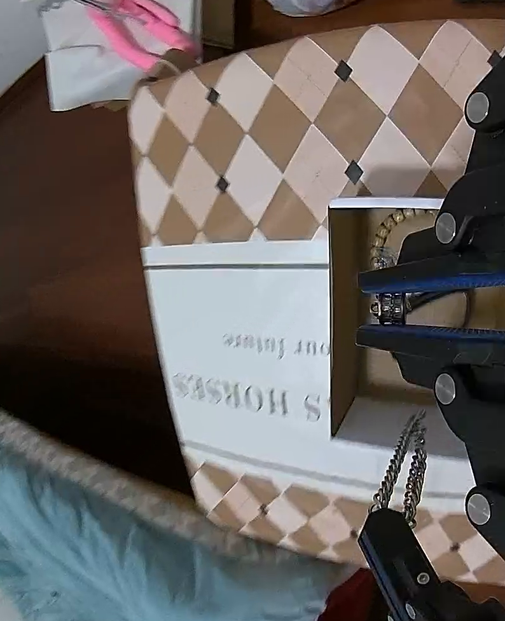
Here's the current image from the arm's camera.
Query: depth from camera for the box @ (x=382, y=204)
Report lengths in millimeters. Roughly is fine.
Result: 215
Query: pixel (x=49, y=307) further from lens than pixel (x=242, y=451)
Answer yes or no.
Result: Yes
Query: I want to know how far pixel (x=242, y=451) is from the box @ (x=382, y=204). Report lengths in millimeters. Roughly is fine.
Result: 329
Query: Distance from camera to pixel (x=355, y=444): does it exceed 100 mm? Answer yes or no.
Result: Yes
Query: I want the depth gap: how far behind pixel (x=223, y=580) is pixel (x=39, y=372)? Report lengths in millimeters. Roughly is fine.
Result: 1104
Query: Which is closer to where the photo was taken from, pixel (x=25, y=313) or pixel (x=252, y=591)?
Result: pixel (x=252, y=591)
